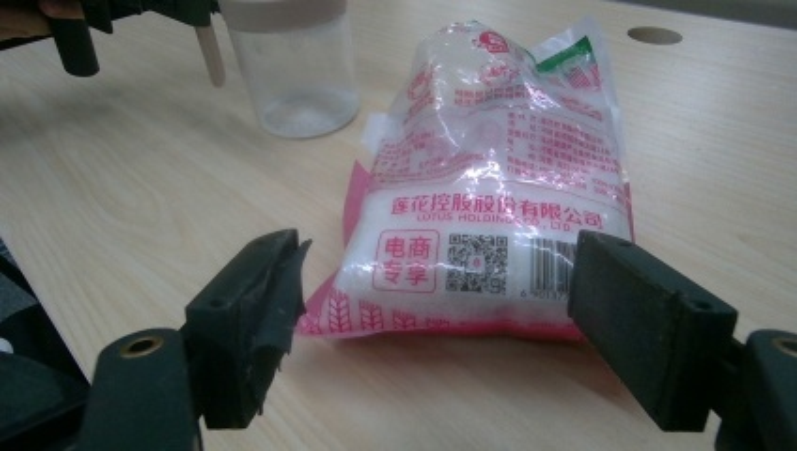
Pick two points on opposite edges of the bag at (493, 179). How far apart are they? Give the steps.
Physical size ≈ 12.8 cm
Endpoints: (351, 178), (628, 180)
Size in the image = √((628 - 351)² + (180 - 178)²) = 277 px
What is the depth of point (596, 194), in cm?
16.8
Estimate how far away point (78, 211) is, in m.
0.256
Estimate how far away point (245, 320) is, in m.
0.068
